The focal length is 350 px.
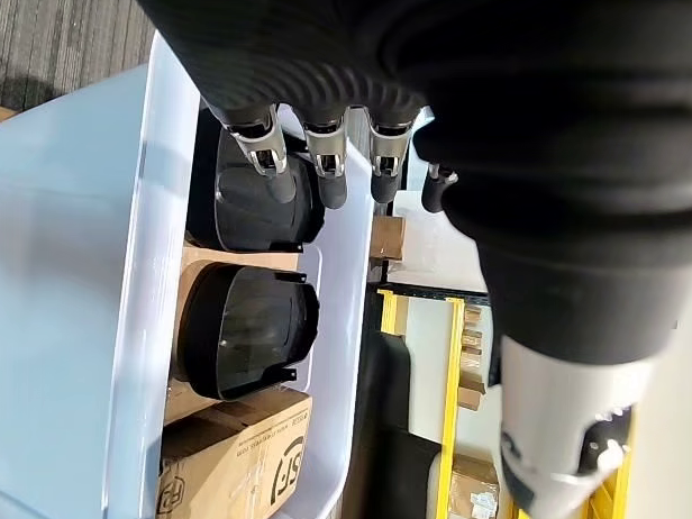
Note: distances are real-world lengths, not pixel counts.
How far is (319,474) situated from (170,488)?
0.312 metres

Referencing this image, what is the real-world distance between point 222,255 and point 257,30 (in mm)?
316

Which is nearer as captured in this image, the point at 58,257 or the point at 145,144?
the point at 145,144

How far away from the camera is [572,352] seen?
0.181ft

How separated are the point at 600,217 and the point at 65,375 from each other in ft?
1.050

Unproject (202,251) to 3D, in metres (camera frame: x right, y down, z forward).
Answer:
(-0.135, -0.008, 0.335)

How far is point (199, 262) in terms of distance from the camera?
334 mm

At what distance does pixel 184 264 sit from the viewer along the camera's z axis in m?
0.319

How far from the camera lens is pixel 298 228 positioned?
1.548 feet

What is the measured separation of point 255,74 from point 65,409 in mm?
283

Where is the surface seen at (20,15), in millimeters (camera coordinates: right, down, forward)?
(-403, -303, 449)

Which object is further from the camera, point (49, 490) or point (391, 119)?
point (49, 490)

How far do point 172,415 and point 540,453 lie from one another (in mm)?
340

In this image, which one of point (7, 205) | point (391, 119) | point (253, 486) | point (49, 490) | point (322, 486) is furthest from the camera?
point (322, 486)

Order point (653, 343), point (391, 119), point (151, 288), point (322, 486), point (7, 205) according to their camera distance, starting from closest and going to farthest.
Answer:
1. point (653, 343)
2. point (391, 119)
3. point (151, 288)
4. point (7, 205)
5. point (322, 486)

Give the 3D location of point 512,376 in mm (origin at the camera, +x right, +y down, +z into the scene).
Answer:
(31, 22, 65)

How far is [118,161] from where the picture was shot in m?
0.233

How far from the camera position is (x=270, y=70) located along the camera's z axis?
8.1cm

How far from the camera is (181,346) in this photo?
31.4 cm

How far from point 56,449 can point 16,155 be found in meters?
0.239

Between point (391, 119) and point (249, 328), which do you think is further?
point (249, 328)

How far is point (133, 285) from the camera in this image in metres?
0.219

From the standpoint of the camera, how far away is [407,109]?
0.103 meters
